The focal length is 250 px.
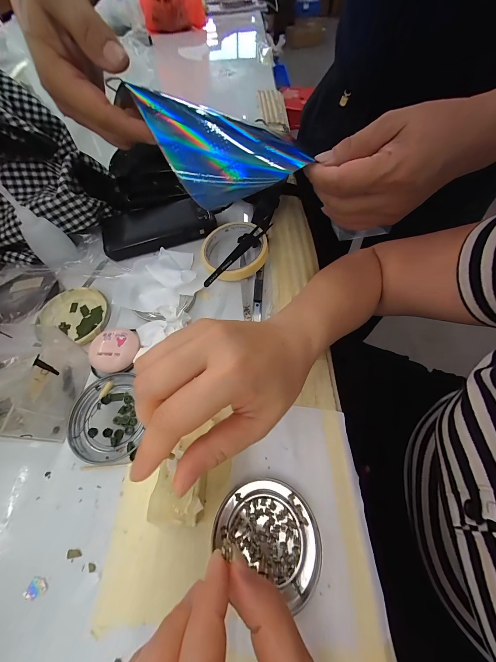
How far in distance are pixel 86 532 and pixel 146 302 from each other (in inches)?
8.70

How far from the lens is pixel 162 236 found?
1.101 feet

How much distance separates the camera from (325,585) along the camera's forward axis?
0.193 metres

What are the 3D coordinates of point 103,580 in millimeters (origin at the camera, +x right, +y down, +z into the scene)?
(-107, 183, 195)

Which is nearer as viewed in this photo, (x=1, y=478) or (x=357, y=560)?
(x=357, y=560)

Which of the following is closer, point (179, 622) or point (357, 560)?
point (179, 622)

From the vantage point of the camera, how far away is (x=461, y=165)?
20.5 centimetres

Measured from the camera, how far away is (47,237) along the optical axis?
0.995ft

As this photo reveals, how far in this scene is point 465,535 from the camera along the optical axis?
0.202 meters

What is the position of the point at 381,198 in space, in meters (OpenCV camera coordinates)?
(0.111, -0.111, 0.205)

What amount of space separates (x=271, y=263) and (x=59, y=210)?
27.8cm

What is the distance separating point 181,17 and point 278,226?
120.1 cm

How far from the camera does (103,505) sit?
21.6 centimetres

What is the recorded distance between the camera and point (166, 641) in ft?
0.348

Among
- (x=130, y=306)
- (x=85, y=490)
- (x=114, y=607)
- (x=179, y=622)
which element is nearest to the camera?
(x=179, y=622)

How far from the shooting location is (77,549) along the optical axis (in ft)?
0.666

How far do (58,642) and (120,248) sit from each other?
14.03 inches

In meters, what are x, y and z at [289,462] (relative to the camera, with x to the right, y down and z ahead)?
(0.036, 0.113, 0.226)

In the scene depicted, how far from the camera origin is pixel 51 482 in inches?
8.79

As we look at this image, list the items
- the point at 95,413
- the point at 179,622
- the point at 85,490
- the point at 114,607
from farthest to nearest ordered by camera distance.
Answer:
the point at 95,413, the point at 85,490, the point at 114,607, the point at 179,622

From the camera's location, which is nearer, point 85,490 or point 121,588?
point 121,588

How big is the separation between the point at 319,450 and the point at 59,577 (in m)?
0.221

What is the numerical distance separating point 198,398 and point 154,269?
23.8 cm
